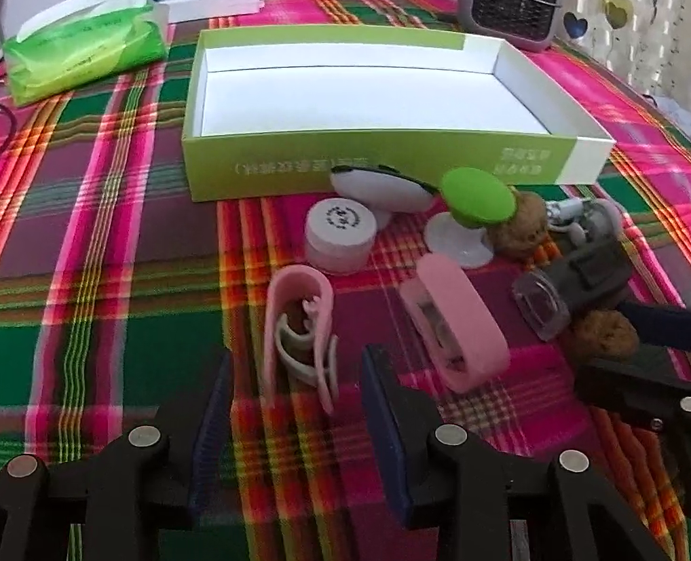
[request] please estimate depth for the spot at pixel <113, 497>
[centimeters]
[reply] Roughly 5.7 cm
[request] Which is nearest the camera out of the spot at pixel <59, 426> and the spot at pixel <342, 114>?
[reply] The spot at pixel <59, 426>
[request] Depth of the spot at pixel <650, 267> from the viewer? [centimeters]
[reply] Roughly 19.2 cm
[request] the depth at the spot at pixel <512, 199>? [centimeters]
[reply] Roughly 16.3 cm
